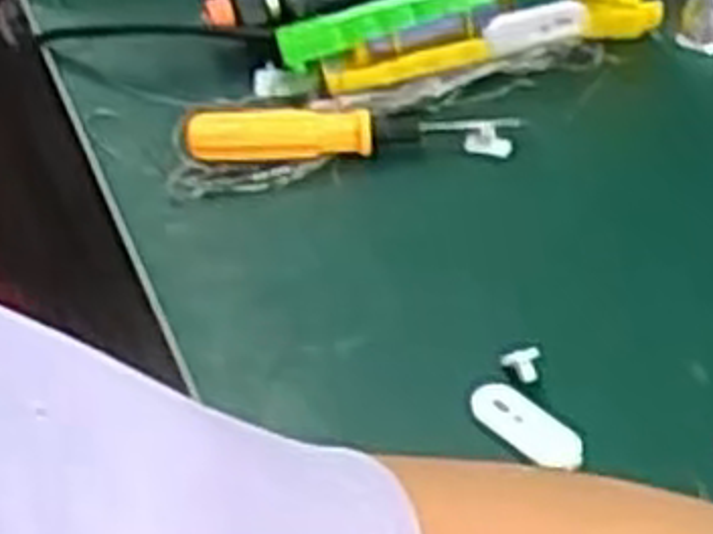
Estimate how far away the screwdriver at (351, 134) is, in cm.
68.9
